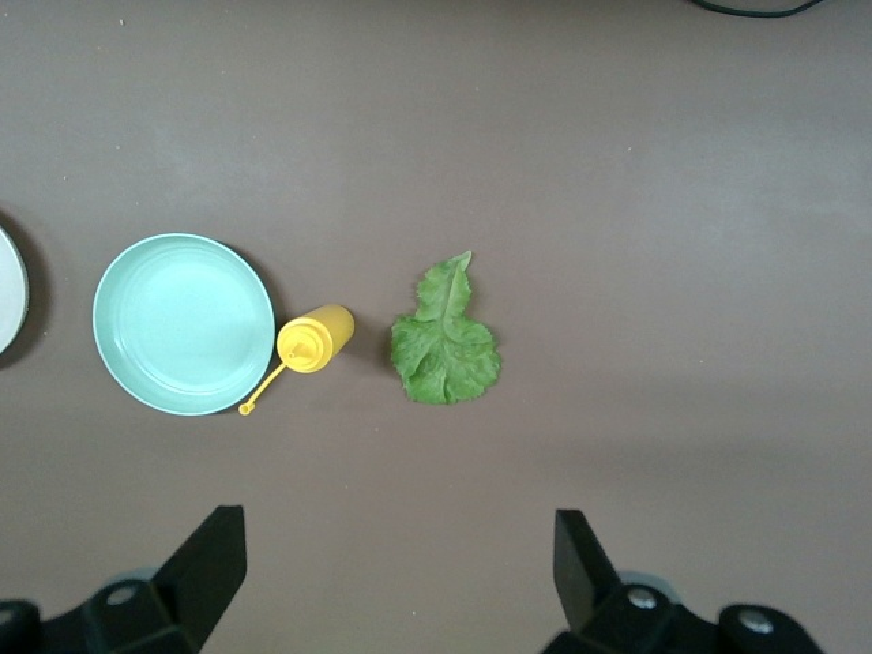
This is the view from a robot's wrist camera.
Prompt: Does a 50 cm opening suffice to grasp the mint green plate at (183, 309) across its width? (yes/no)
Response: Yes

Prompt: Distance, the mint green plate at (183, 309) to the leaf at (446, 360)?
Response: ~296 mm

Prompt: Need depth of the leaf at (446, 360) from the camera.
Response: ~577 mm

